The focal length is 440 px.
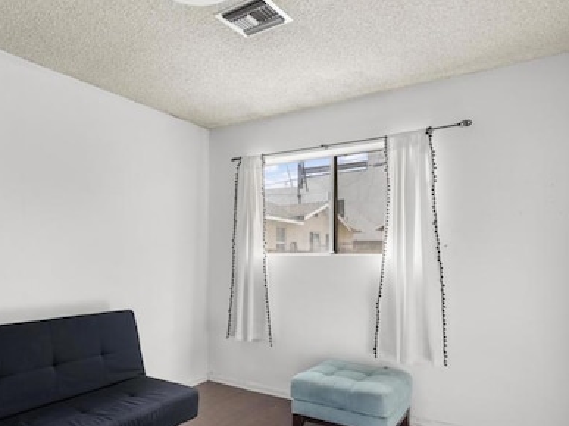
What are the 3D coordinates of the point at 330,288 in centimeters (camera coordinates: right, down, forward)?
(36, 64, 368)

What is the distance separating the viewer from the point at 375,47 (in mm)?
2834

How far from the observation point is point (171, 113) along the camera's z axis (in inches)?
154

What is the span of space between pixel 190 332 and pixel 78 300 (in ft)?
4.29

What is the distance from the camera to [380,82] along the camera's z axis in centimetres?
340

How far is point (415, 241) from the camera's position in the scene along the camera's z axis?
10.8ft

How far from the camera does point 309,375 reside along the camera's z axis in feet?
9.87

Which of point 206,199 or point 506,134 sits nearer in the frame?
point 506,134

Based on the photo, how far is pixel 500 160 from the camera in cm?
318

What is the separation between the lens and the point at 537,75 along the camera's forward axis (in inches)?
124

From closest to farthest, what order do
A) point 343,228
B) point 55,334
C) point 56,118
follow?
point 55,334 < point 56,118 < point 343,228

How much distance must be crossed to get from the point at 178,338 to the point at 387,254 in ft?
6.43

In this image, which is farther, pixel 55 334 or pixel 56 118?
pixel 56 118

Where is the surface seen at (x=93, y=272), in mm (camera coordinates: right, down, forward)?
(-1437, 446, 3078)

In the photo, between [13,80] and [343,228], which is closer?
[13,80]

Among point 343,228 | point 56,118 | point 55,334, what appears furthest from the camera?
point 343,228

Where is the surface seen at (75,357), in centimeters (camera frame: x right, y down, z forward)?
(-129, 90, 248)

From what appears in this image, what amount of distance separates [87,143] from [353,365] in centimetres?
259

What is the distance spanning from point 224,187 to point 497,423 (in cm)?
287

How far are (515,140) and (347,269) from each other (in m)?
1.42

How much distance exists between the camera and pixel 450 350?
10.4ft

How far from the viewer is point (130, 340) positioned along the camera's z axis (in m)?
2.88

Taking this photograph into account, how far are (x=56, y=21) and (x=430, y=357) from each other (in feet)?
10.4
